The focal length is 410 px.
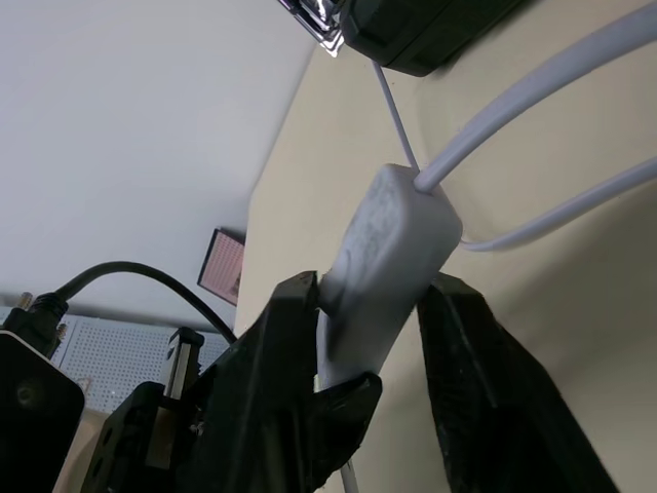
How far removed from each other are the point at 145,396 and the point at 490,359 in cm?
11.4

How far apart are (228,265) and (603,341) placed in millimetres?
879

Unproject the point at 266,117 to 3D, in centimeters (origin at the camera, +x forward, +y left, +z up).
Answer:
(66.9, 9.4, 21.2)

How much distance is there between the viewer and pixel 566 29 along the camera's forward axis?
0.534 ft

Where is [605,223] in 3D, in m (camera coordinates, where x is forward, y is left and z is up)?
(0.127, -0.089, 0.007)

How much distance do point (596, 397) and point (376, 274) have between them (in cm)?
9.0

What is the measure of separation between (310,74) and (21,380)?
55.0cm

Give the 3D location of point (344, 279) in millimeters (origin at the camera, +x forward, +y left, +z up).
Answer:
(87, -4, -7)

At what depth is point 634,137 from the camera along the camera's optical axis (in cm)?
12.4

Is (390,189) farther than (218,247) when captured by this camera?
No

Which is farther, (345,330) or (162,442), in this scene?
(162,442)

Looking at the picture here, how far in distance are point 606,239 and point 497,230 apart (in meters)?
0.046

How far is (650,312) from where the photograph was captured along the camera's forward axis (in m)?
0.110

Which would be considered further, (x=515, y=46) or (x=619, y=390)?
(x=515, y=46)

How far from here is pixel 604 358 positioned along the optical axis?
0.390 feet

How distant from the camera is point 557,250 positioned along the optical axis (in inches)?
5.52

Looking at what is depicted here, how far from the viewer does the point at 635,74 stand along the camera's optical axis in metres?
0.129

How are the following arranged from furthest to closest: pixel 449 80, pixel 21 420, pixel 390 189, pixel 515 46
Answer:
pixel 449 80 → pixel 515 46 → pixel 21 420 → pixel 390 189

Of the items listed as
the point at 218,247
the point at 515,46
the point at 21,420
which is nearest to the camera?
the point at 21,420

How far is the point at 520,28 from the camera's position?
0.619 ft

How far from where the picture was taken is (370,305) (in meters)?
0.084

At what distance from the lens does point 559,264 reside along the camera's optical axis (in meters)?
0.139

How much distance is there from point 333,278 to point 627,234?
9.4 centimetres
